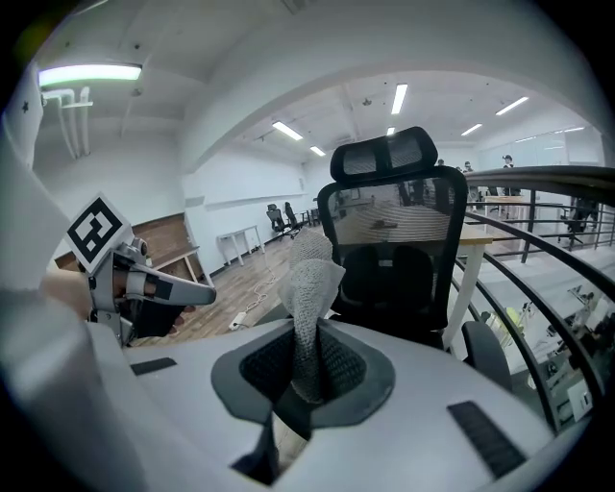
Does the chair seen at (398, 251) fall at a range of less than 0.74 meters from the camera? Write 1 for yes and 0 for no.
1
Depth to the spot at pixel (174, 235), please. [m]
2.14
how far away is the spot at pixel (337, 117) from the camera in this shot
[m]
3.24
Depth-wise, which is further back, the spot at pixel (270, 274) or the spot at pixel (307, 138)?
spot at pixel (307, 138)
